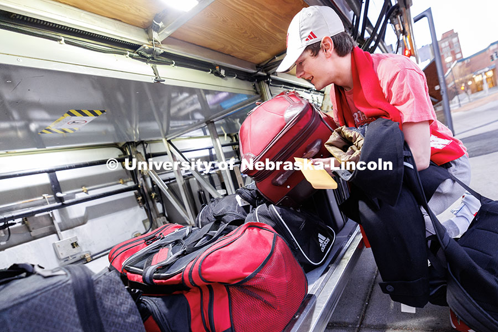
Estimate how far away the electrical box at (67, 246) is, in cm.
278.7
